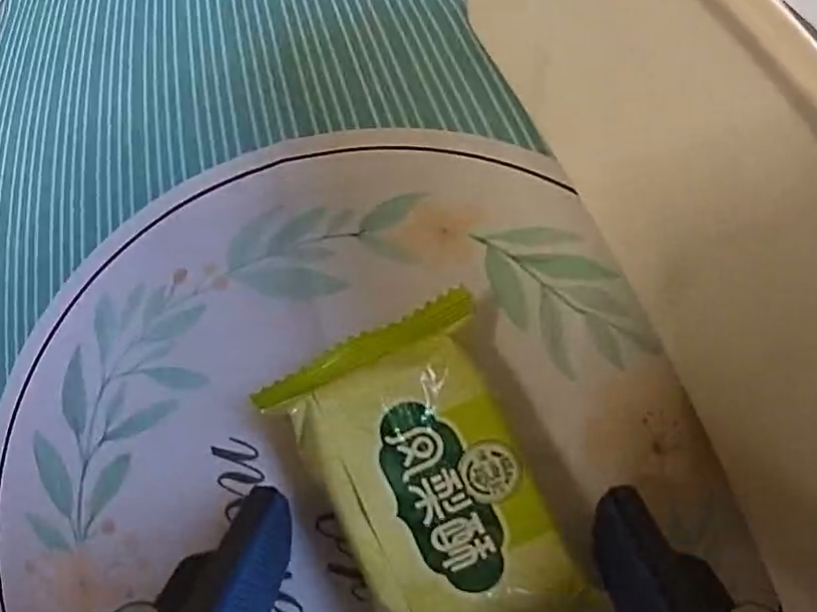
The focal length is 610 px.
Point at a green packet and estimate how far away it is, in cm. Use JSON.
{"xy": [441, 500], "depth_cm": 11.6}
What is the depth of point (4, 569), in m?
0.123
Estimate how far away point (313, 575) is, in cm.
12.6
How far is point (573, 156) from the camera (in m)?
0.147
